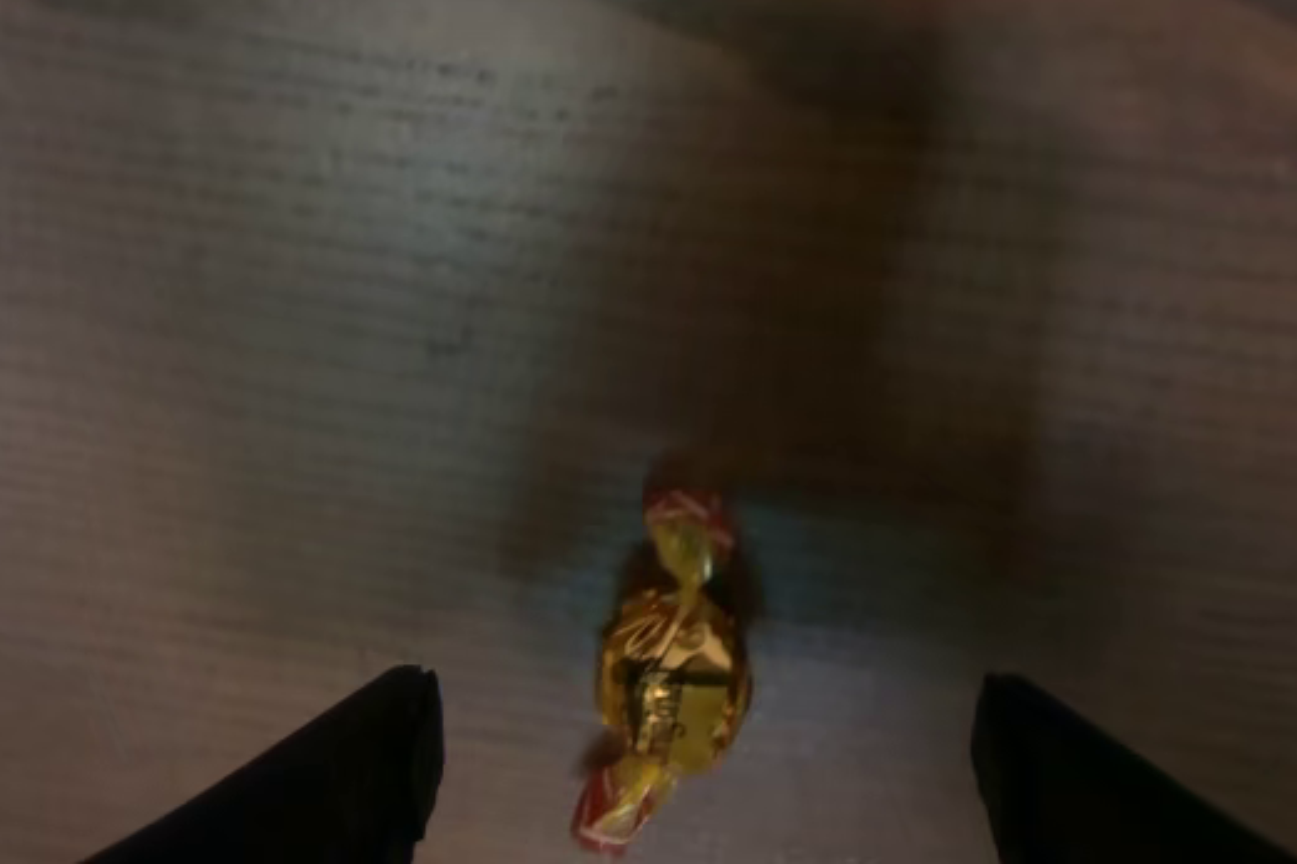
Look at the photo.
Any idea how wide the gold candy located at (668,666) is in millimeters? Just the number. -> 21
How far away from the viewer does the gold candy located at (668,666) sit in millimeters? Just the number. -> 106
